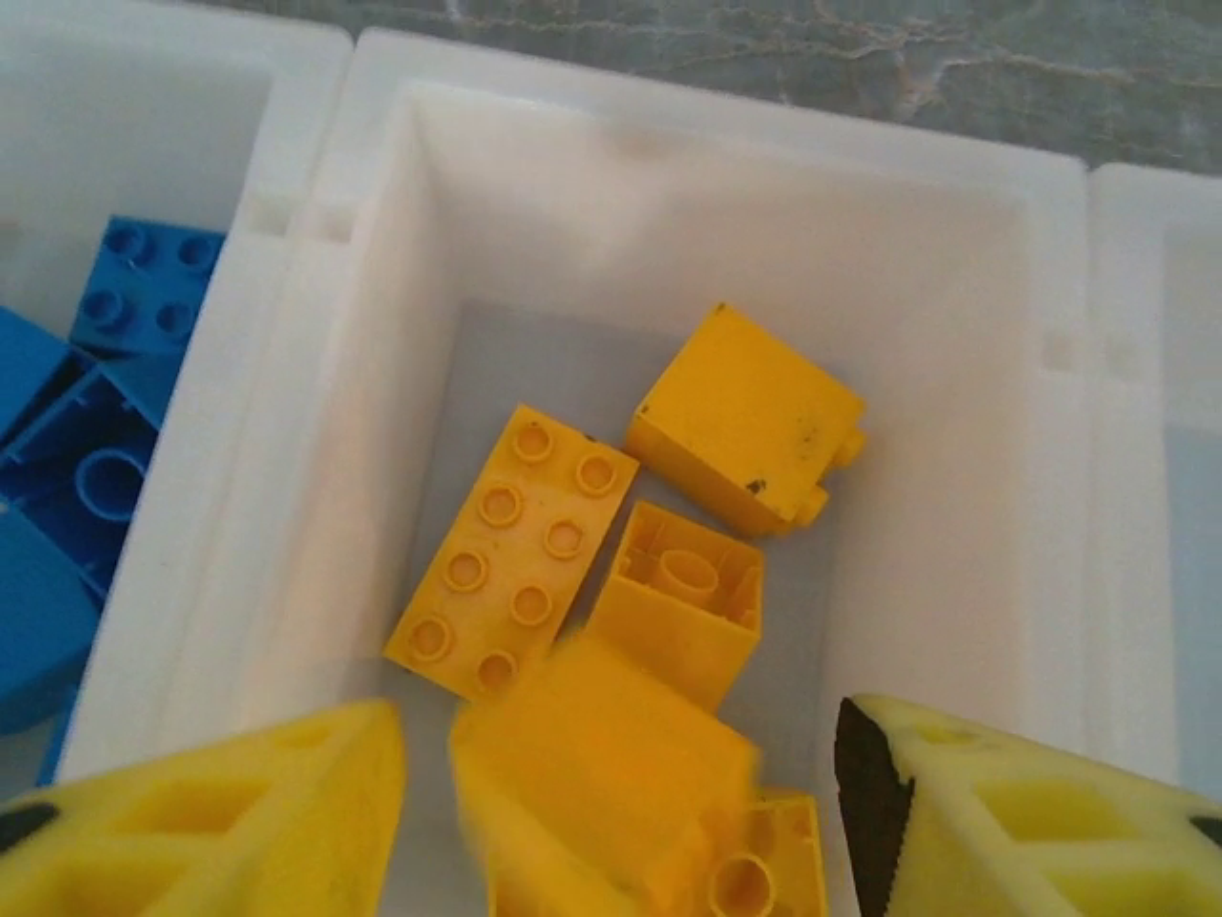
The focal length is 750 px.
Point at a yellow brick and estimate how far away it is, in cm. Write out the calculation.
Position in the image: (680, 600)
Edge pixels: (608, 575), (757, 640)
Size in pixels = √((757 - 608)² + (640 - 575)²) = 163 px
Physical size ≈ 3.0 cm
Distance = focal length · physical size / size in pixels = 750 · 3.0 / 163 = 13.8 cm
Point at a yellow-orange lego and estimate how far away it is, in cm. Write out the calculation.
Position in the image: (485, 612)
Edge pixels: (447, 686), (578, 431)
Size in pixels = √((578 - 447)² + (686 - 431)²) = 287 px
Physical size ≈ 6.1 cm
Distance = focal length · physical size / size in pixels = 750 · 6.1 / 287 = 15.9 cm
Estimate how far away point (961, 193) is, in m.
0.120
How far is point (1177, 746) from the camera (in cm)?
9.9
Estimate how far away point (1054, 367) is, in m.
0.112
